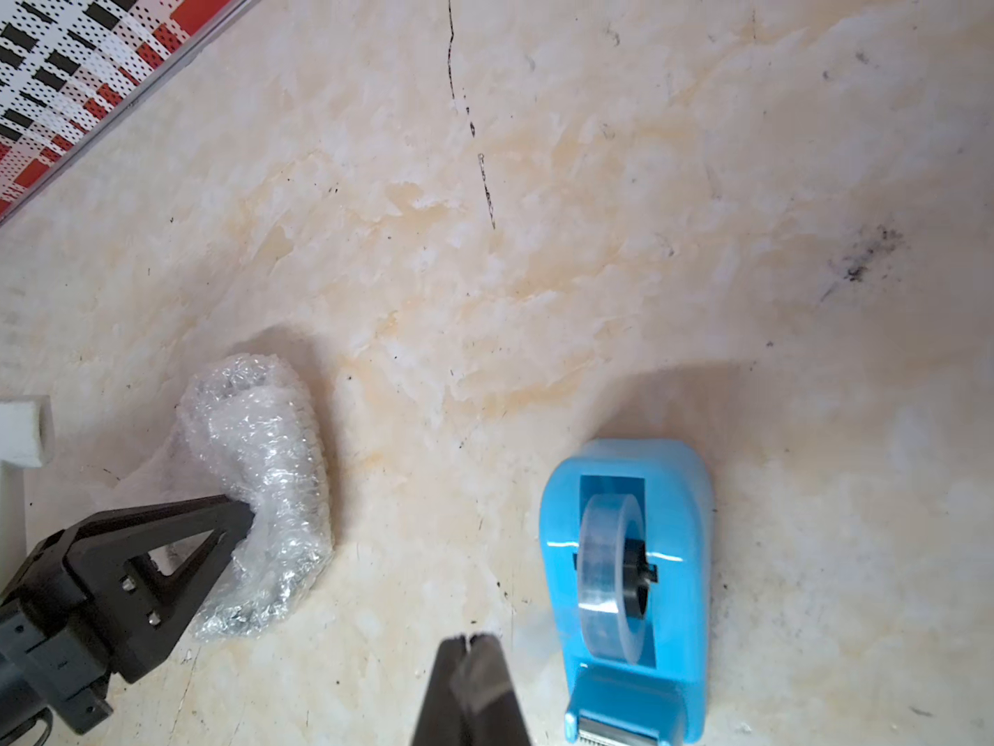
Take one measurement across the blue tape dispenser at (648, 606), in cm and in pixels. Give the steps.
Real size: about 5.1 cm
Opposite edges: (552, 603), (708, 608)
Apparent size = sqrt((708 - 552)^2 + (608 - 603)^2) = 156 px
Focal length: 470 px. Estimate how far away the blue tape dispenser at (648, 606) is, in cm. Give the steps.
Depth = focal length * real size / apparent size = 470 * 5.1 / 156 = 15.4 cm
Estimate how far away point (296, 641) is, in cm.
28.7
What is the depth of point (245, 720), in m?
0.30
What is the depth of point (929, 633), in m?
0.15
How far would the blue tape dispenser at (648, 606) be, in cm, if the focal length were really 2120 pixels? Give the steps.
Depth = focal length * real size / apparent size = 2120 * 5.1 / 156 = 69.3 cm
